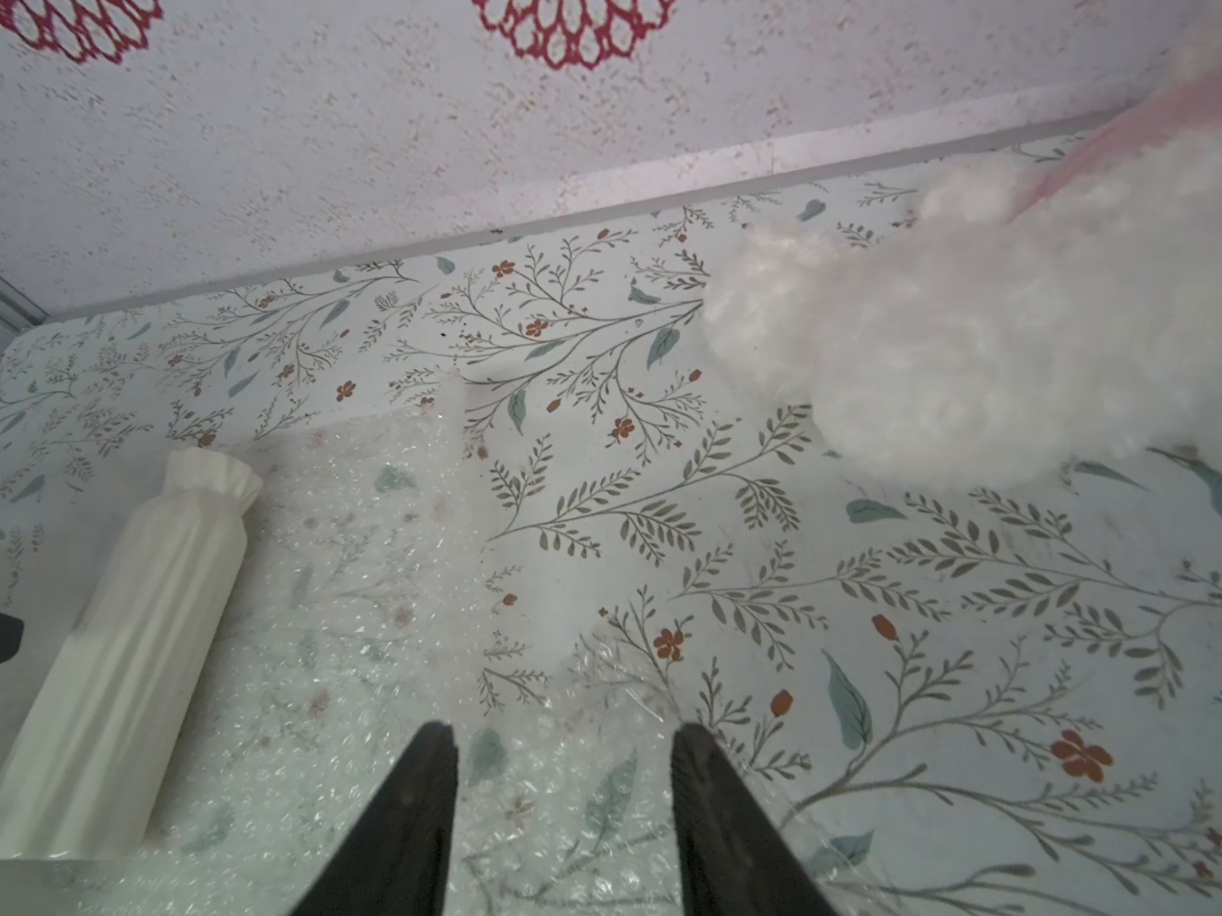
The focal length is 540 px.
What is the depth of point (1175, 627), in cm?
18.9
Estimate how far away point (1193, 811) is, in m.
0.165
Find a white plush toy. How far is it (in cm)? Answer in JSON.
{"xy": [1097, 309], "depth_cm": 12.9}
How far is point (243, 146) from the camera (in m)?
0.462
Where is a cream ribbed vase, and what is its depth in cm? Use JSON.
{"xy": [76, 788], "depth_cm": 24.4}
